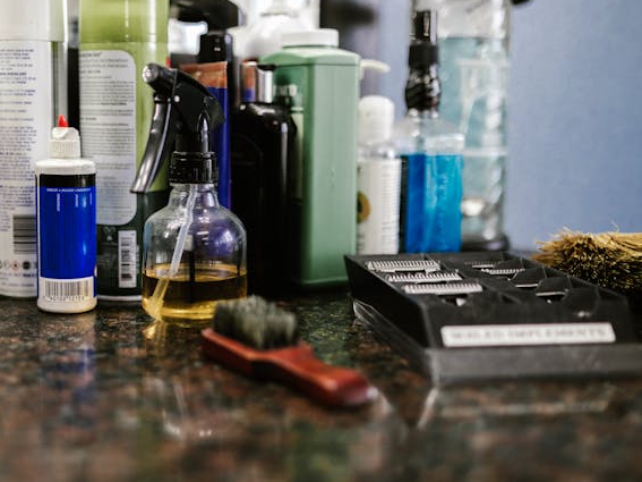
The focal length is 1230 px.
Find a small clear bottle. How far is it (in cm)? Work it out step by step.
Position in the image: (189, 211)
Edges: (176, 70), (196, 322)
Size in pixels = sqrt((196 - 176)^2 + (322 - 70)^2) = 253 px
Real size ≈ 17.2 cm
Depth = focal length * real size / size in pixels = 1230 * 17.2 / 253 = 83.6 cm
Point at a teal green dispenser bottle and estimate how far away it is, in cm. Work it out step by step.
Position in the image: (319, 152)
Edges: (317, 30), (324, 286)
Size in pixels = sqrt((324 - 317)^2 + (286 - 30)^2) = 256 px
Real size ≈ 19.6 cm
Depth = focal length * real size / size in pixels = 1230 * 19.6 / 256 = 94.2 cm
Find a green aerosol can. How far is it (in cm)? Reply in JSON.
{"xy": [122, 108], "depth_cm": 88.0}
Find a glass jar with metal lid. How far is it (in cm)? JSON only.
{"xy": [477, 79], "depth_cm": 110.4}
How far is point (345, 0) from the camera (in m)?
1.141
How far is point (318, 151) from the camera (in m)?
0.939
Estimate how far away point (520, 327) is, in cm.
75.1
